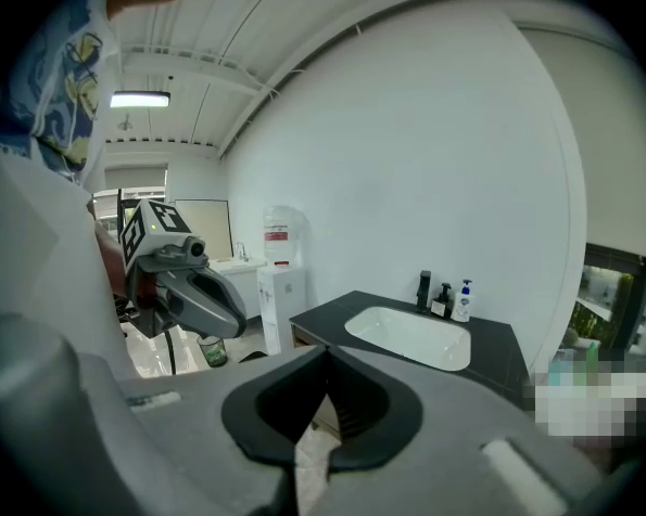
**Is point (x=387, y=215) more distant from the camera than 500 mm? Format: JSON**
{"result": true}

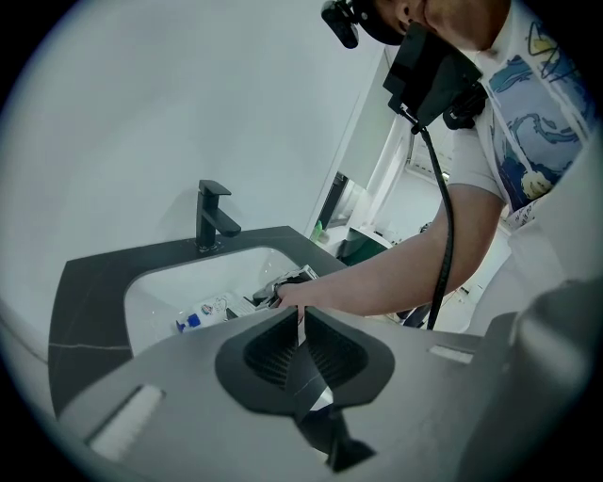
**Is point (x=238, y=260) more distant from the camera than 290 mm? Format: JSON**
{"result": true}

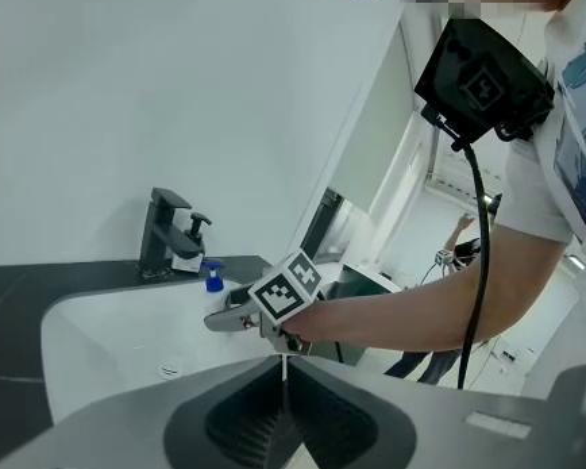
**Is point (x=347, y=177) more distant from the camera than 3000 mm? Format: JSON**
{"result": false}

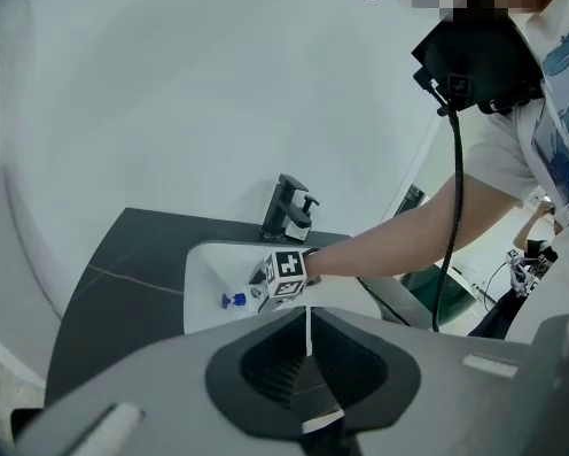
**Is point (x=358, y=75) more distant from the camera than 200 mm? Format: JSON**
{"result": true}

